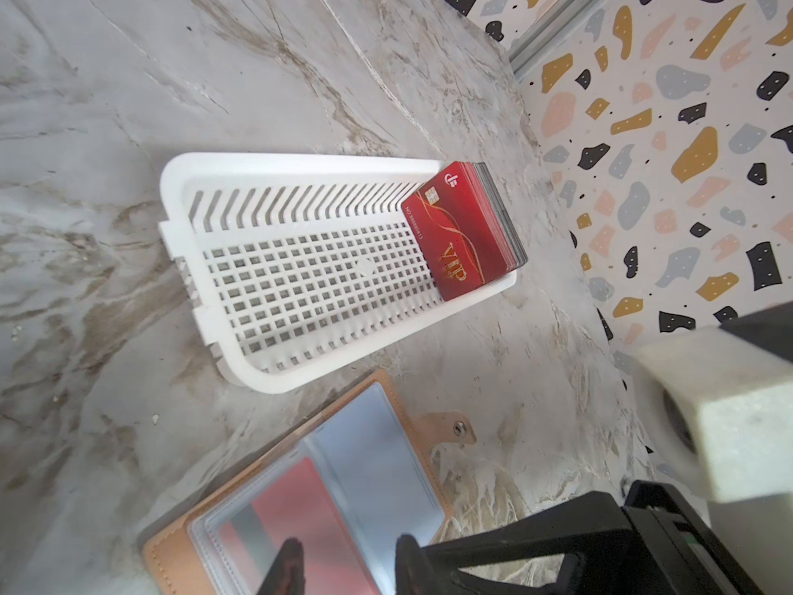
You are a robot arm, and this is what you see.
Find the gripper-frame vertical offset from the pointing axis to the white slotted basket at (291, 245). Tell me briefly.
A correction of 3.5cm up.
Find the gripper-frame vertical offset from the pointing axis to the red VIP credit card at (454, 210). Tell me briefly.
A correction of 4.4cm up.
Need the left-right offset of the white slotted basket at (291, 245) wrt the fingertips. Tell me briefly.
For the white slotted basket at (291, 245): 3.6cm to the left.
Ignoring left-right and up-down, how far ahead of the fingers along the approach axis is the red VIP credit card at (454, 210)? Tell me briefly.
Looks like 23.8cm.
Do you need to move left to be aligned with the red VIP credit card at (454, 210)? True or false?
false
What forward distance along the gripper's axis separates the fingertips from the white slotted basket at (291, 245)? Tell me briefly.
16.9cm ahead.
